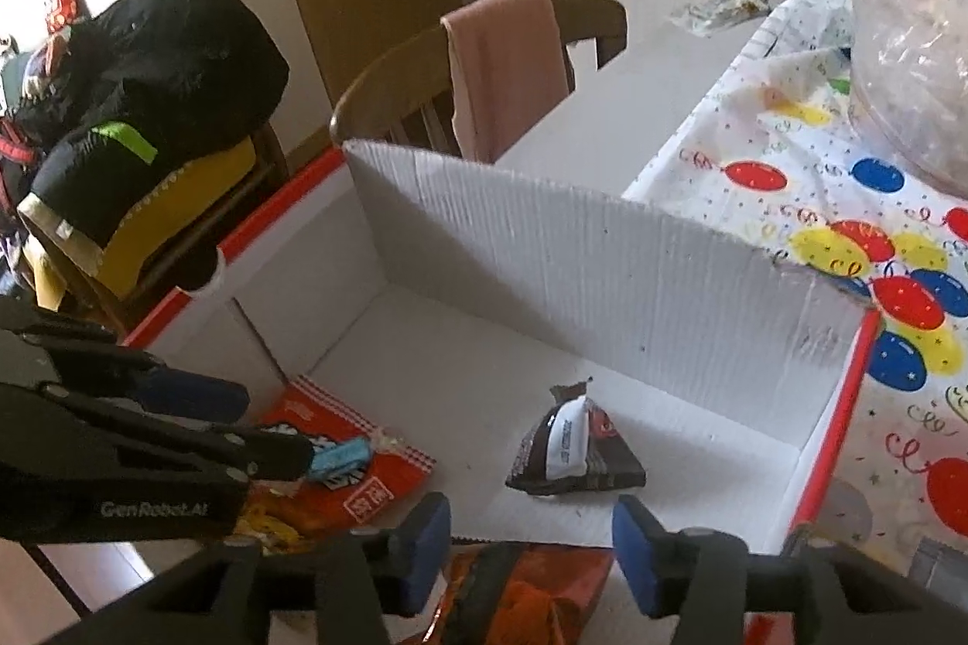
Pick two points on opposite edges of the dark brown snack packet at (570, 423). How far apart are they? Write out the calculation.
Physical size ~ 4.7 cm
Edge pixels: (567, 386), (576, 490)
Size in the image = sqrt((576 - 567)**2 + (490 - 386)**2) = 104 px
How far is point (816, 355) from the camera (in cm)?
21.1
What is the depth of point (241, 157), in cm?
150.0
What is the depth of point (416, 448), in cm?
27.6
